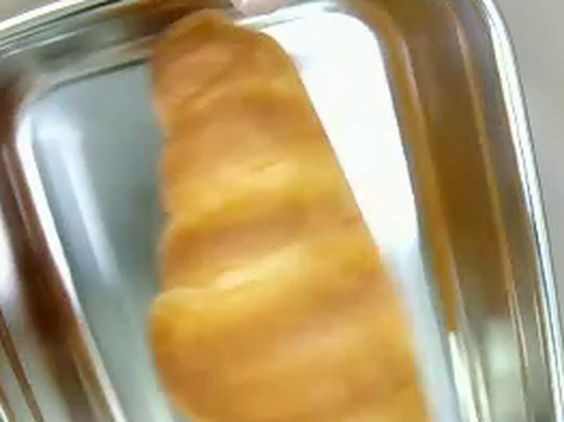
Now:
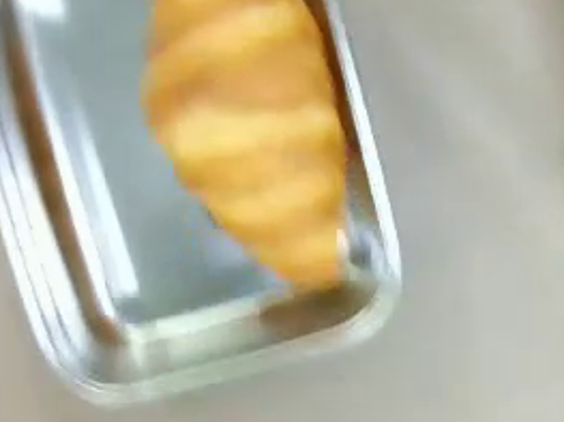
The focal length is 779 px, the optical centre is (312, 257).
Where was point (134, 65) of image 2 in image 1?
hidden
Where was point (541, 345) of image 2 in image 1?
out of view
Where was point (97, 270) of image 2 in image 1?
out of view
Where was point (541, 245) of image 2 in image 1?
out of view
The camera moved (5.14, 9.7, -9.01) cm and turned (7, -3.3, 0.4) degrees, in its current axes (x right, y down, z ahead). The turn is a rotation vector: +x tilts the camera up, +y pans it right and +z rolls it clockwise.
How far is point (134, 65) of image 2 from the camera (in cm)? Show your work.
Same point in image 1: hidden, so can't triangulate
Depth ≈ 29.9 cm
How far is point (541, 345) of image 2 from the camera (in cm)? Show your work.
Same point in image 1: out of view, so can't triangulate
Depth ≈ 33.4 cm
